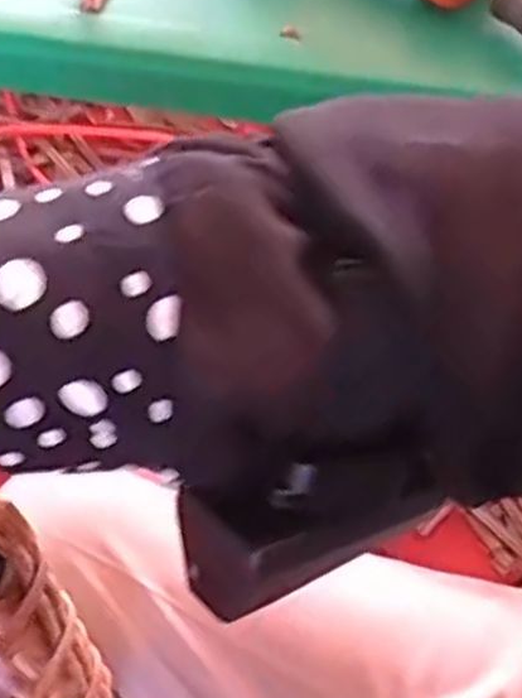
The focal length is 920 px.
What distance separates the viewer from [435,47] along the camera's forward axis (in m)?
0.57

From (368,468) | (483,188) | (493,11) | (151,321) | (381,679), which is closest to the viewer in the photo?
(151,321)

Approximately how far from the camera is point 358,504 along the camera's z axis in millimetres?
223

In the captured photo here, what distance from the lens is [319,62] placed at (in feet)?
1.88

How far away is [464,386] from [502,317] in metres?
0.02

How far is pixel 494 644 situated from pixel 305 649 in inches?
3.51

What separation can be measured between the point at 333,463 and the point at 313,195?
0.06 m

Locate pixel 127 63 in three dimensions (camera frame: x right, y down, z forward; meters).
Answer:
(-0.080, -0.173, 0.568)

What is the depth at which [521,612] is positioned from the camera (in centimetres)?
45.1

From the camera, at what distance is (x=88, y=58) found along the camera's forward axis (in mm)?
571

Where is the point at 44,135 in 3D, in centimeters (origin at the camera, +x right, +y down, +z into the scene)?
(-26.1, -25.9, 114.4)

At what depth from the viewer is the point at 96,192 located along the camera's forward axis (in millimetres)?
187

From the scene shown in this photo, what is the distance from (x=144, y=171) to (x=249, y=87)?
39.5cm

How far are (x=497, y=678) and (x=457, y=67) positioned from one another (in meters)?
0.36

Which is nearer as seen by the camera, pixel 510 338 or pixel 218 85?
pixel 510 338

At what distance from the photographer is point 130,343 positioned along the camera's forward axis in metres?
0.18

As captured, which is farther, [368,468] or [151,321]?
[368,468]

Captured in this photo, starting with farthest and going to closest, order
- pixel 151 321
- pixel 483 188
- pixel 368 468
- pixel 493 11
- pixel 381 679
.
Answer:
pixel 493 11
pixel 381 679
pixel 368 468
pixel 483 188
pixel 151 321

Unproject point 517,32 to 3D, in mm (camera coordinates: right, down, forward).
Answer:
(152, -187, 538)

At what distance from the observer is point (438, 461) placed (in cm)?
22.9

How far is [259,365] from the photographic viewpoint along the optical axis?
0.601ft

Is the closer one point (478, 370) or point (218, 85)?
point (478, 370)
